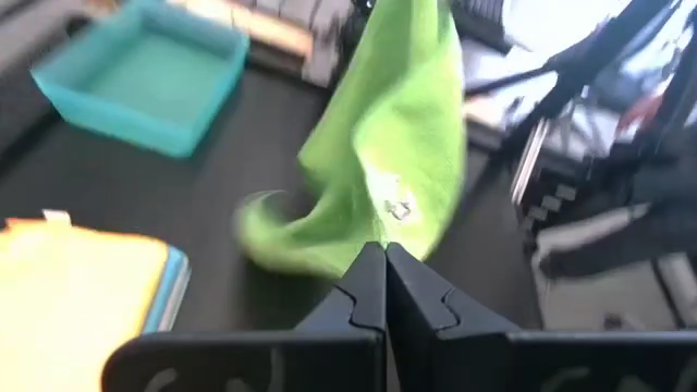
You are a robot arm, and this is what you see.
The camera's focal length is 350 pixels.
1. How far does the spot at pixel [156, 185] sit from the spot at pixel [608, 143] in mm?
The segment joining the spot at pixel [608, 143] and the spot at pixel [156, 185] has a length of 835 mm.
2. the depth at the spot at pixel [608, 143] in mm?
Measured from the camera, the spot at pixel [608, 143] is 724 mm away.
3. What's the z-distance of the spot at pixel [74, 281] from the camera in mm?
The z-distance from the camera to the spot at pixel [74, 281] is 315 mm.
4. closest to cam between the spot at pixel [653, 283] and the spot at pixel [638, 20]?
From the camera's viewpoint, the closer of the spot at pixel [653, 283] and the spot at pixel [638, 20] is the spot at pixel [638, 20].
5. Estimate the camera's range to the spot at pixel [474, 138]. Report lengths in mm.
The distance between the lens and the spot at pixel [474, 138] is 717 mm.
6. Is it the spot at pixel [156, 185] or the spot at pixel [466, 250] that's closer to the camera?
Depth-wise, of the spot at pixel [156, 185] and the spot at pixel [466, 250], the nearer is the spot at pixel [156, 185].
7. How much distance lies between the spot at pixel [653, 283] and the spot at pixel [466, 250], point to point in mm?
Measured in 3D, the distance from the spot at pixel [653, 283] to the spot at pixel [466, 250] is 2019 mm.
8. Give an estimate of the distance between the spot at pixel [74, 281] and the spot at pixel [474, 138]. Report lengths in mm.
Between the spot at pixel [74, 281] and the spot at pixel [474, 138], the distance is 672 mm.
